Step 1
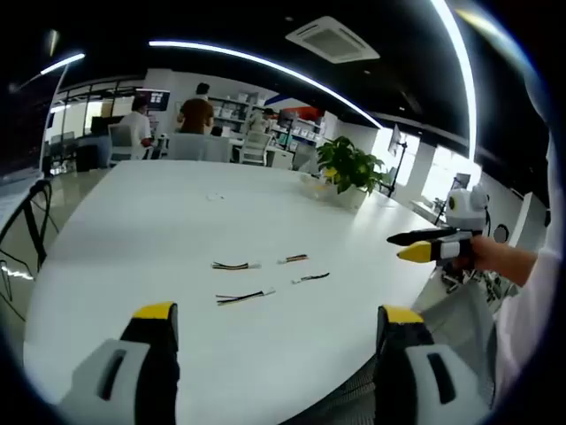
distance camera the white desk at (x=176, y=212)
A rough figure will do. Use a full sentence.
The estimated depth of the white desk at (x=176, y=212) from the camera is 45 cm.
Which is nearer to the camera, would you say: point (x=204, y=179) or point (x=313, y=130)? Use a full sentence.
In this photo, of point (x=204, y=179) and point (x=313, y=130), the one closer to the camera is point (x=204, y=179).
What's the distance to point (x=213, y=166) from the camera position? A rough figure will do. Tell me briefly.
In camera coordinates, point (x=213, y=166) has a depth of 100 cm.
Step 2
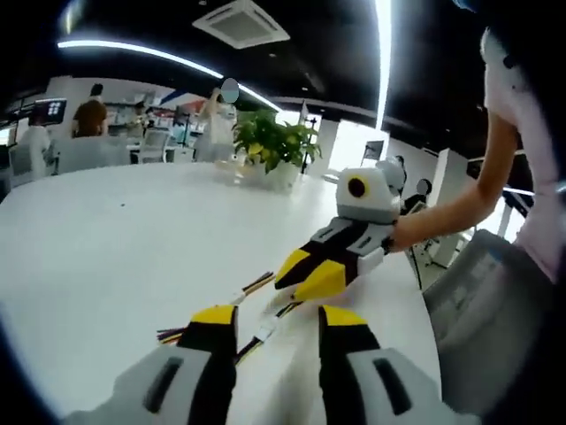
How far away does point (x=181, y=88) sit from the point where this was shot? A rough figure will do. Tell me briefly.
Looking through the camera, point (x=181, y=88) is about 420 cm away.
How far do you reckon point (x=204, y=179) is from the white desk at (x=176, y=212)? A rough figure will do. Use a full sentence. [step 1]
The segment joining point (x=204, y=179) and the white desk at (x=176, y=212) has a length of 34 cm.
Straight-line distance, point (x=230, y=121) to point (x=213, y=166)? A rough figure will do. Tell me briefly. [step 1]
Point (x=230, y=121) and point (x=213, y=166) sit about 580 cm from each other.
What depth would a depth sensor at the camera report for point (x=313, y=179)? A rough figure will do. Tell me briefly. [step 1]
Measured from the camera, point (x=313, y=179) is 94 cm away.
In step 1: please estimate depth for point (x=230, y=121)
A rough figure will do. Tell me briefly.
In camera coordinates, point (x=230, y=121) has a depth of 570 cm.
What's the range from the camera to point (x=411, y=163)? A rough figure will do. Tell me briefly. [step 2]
The camera sees point (x=411, y=163) at a depth of 408 cm.
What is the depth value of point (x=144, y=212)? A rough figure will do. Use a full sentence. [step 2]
Relative to the camera, point (x=144, y=212) sits at a depth of 30 cm.
